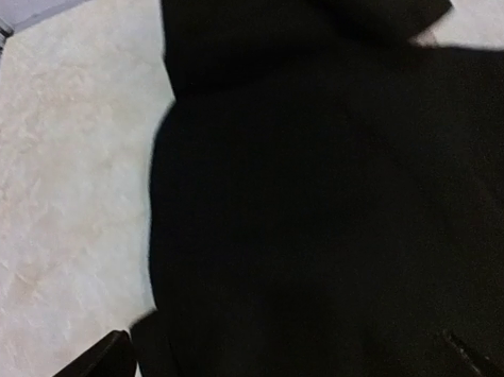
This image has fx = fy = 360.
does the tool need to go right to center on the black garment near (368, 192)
yep

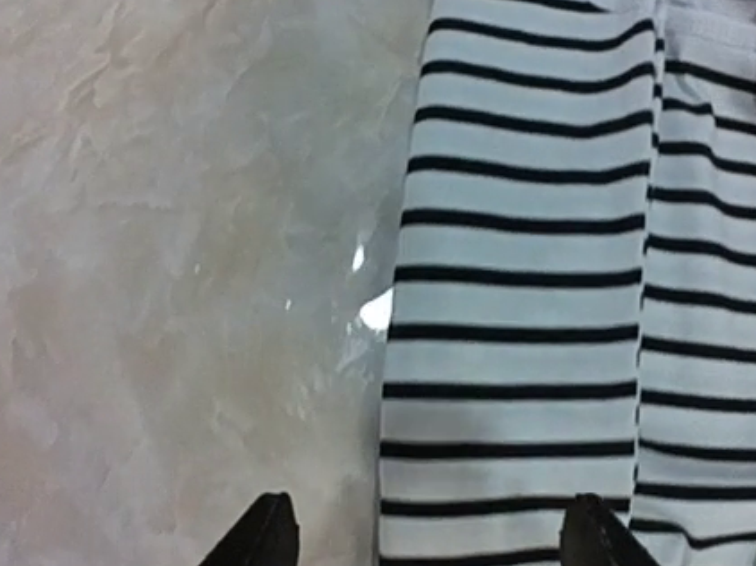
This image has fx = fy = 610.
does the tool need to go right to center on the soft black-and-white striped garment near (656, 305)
yep

